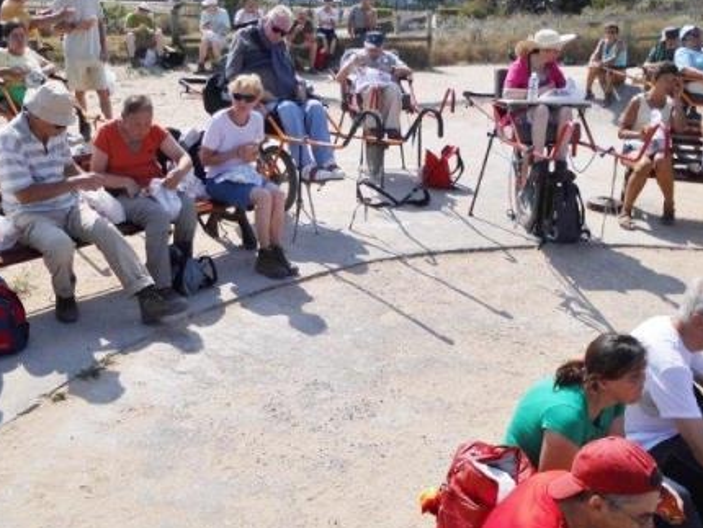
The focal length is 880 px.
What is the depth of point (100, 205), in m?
5.230
